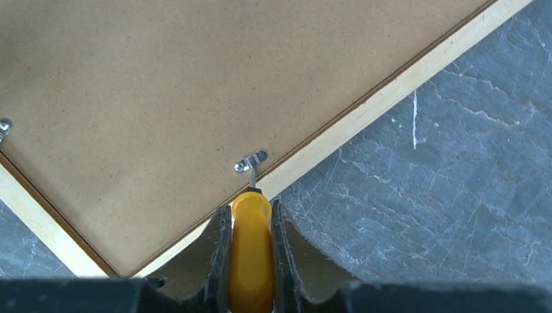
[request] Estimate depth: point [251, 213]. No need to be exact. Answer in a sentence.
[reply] It's about 12 centimetres away.
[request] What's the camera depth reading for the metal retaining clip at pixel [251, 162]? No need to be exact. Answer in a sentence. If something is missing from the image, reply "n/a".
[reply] The camera is 25 centimetres from the metal retaining clip at pixel [251, 162].
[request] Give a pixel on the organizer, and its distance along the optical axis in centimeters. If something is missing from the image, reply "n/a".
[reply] n/a
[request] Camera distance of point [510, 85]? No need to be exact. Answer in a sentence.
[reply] The camera is 29 centimetres from point [510, 85].
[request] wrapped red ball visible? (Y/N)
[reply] N
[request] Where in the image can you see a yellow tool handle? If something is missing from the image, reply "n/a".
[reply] [250, 255]
